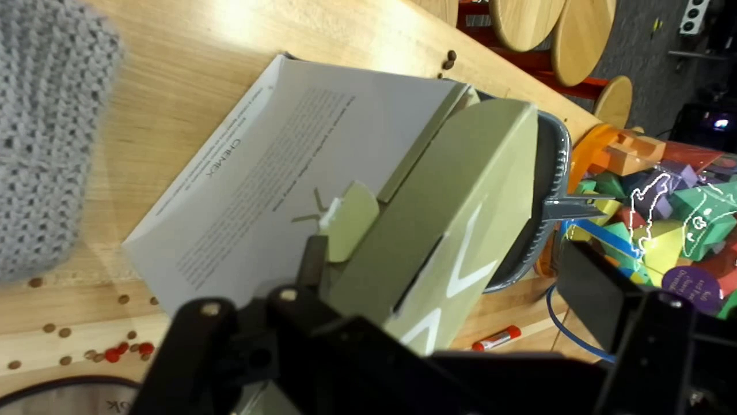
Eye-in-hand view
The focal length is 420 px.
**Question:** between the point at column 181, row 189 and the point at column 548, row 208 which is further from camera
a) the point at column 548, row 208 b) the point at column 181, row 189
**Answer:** a)

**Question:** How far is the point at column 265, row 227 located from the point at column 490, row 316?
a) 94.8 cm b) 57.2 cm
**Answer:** b)

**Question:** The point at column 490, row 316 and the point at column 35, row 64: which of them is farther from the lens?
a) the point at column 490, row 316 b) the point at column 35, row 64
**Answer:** a)

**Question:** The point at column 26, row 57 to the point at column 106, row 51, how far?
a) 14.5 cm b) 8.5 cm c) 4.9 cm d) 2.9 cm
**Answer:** d)

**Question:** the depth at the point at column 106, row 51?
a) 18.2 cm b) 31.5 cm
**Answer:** a)

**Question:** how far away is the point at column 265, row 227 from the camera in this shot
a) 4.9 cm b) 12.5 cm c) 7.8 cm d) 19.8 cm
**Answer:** d)

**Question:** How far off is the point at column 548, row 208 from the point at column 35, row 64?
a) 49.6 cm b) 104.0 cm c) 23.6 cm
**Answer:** a)

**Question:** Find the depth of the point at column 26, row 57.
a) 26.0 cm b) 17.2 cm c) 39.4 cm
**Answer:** b)

